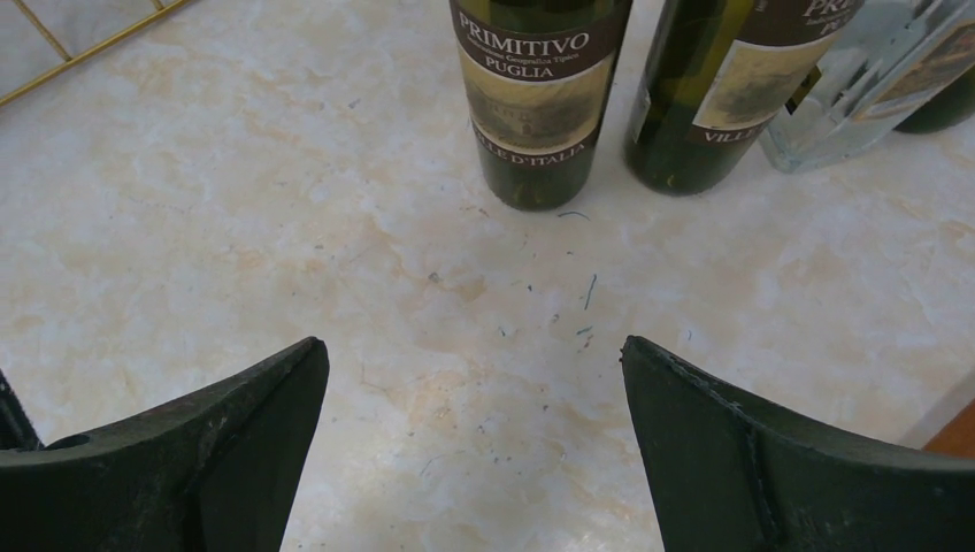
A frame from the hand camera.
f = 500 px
Question: Are my fingertips within 17cm of the dark green bottle at <949, 108>? Format: JSON
Answer: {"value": false}

Question: Which way, and how far, should the hand shift sideways to be centered on the wine bottle at <539, 45>? I need it in cm. Format: JSON Use signs: + is right.
Answer: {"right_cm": 2.3}

Question: Find the distance between the wine bottle at <539, 45> and the camera. I need it in cm. Format: JSON
Answer: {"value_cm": 17.9}

